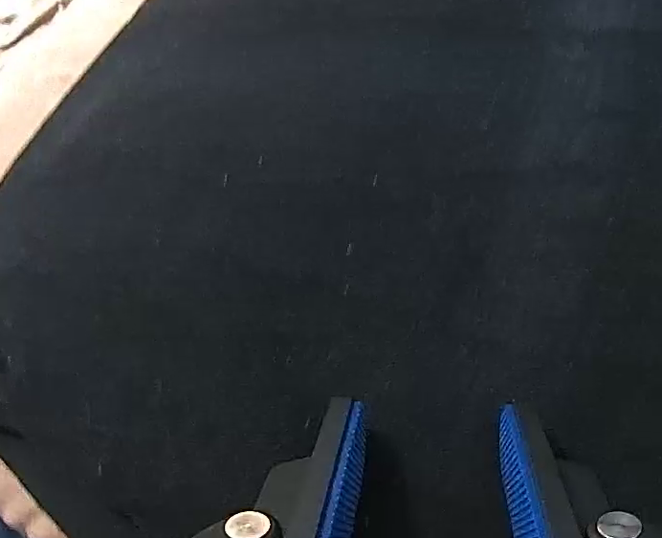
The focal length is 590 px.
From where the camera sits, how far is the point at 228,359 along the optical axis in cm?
17.3

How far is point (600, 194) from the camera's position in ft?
0.489

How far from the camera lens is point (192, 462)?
160 mm

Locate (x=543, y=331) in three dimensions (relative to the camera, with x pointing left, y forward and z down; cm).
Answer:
(-5.0, 13.9, 1.5)

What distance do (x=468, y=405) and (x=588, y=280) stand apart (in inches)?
1.68

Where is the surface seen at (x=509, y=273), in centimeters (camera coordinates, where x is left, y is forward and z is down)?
(-4.5, 15.0, 0.1)

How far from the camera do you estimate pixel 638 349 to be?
12.7 centimetres

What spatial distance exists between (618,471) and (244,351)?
10.4 centimetres

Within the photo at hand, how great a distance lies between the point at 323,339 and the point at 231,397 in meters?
0.031

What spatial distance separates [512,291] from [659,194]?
4.7 cm

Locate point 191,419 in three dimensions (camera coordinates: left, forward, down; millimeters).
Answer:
(40, 168, 42)

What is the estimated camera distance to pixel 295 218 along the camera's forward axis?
0.617ft

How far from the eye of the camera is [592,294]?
13.8 cm

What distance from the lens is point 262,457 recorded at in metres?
0.153

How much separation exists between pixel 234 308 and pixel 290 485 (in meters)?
0.091

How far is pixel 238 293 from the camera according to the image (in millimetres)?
183

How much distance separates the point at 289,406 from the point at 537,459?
76 millimetres

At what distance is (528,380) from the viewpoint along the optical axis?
0.442 ft
